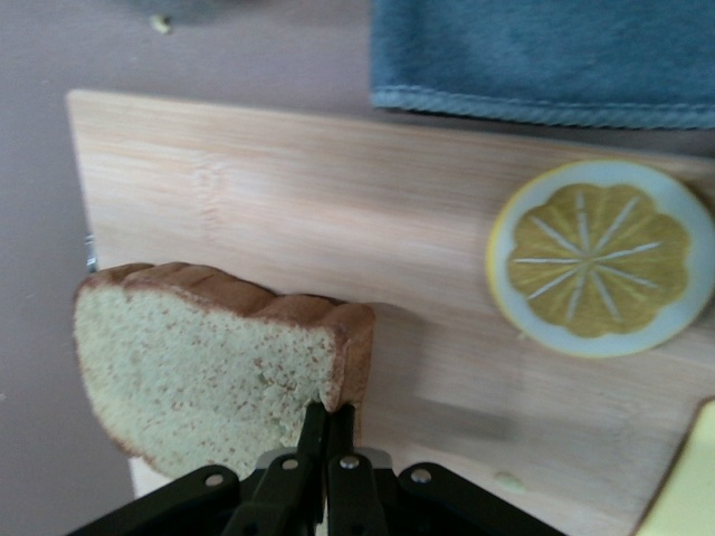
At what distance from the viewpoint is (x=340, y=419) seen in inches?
5.73

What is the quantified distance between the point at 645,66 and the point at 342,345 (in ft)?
0.380

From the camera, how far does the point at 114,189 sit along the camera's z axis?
0.604 feet

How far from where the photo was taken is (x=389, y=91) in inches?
5.14

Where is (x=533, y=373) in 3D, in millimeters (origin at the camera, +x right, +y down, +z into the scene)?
(58, 35, 144)

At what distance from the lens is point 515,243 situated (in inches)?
5.09

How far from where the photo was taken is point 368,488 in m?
0.101

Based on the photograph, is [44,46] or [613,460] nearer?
[613,460]

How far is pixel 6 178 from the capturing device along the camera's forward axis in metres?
0.219

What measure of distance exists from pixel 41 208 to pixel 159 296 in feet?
0.355

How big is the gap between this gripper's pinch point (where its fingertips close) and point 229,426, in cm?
4.1

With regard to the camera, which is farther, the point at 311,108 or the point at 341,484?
the point at 311,108

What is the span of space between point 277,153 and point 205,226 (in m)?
0.046

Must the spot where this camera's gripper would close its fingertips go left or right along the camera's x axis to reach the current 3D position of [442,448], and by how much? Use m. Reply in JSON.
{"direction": "right", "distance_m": 0.043}

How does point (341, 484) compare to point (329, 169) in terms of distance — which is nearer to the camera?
point (341, 484)

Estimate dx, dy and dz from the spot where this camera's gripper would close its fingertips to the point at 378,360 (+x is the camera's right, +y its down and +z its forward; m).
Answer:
(0.018, -0.025, 0.001)

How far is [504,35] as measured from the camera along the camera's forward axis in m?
0.120

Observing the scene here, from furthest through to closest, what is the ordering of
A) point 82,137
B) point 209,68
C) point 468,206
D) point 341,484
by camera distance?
point 82,137
point 209,68
point 468,206
point 341,484

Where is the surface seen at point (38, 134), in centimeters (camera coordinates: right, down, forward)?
(-15.1, -6.4, 20.1)

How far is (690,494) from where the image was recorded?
138 millimetres

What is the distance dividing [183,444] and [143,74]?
15.4cm

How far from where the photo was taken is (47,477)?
31.6 centimetres

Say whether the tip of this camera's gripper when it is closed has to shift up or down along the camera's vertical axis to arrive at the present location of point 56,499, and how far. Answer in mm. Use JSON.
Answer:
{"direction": "down", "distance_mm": 113}

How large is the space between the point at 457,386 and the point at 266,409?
0.071 meters

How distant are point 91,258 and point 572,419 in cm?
21.6

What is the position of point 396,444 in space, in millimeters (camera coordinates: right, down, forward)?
(15, 72, 176)

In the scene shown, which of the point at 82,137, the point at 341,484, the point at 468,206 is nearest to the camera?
the point at 341,484
